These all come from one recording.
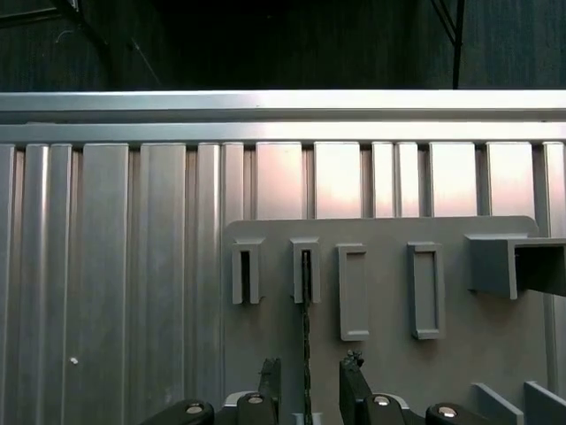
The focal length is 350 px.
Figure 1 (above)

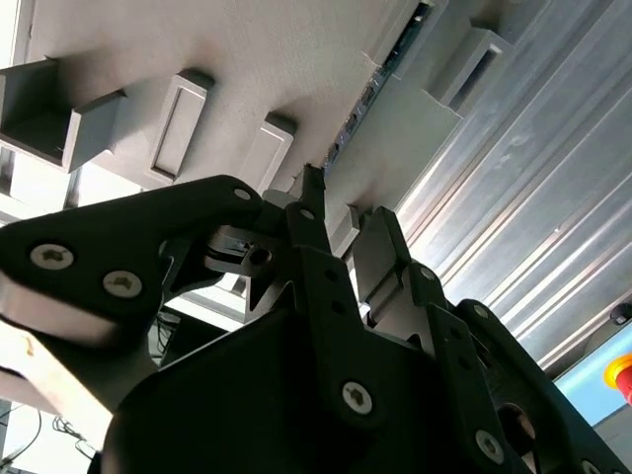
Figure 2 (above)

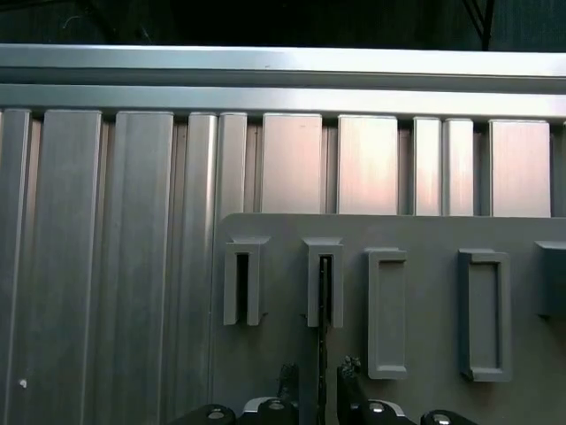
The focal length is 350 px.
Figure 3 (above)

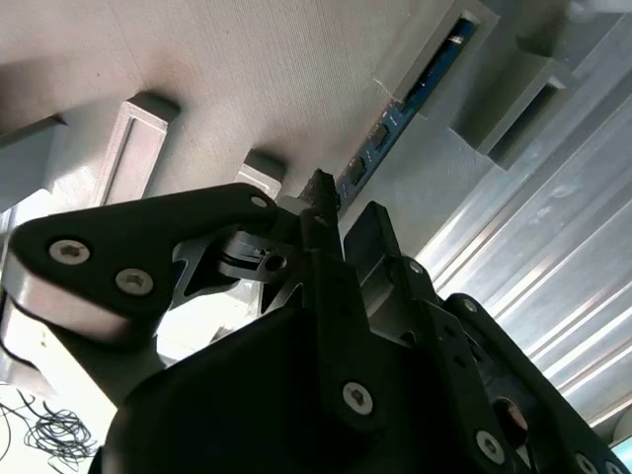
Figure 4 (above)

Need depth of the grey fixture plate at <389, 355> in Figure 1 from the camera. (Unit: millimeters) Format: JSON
{"answer_mm": 225}
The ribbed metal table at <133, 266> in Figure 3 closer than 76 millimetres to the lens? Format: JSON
{"answer": false}
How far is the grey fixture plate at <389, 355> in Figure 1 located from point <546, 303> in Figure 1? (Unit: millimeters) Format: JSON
{"answer_mm": 114}
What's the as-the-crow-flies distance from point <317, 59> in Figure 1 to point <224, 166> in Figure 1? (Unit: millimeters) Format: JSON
{"answer_mm": 937}
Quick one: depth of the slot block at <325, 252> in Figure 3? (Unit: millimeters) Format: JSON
{"answer_mm": 157}
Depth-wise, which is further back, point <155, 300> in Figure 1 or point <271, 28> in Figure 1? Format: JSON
{"answer": "point <271, 28> in Figure 1"}
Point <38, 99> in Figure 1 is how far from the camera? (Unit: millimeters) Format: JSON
{"answer_mm": 237}
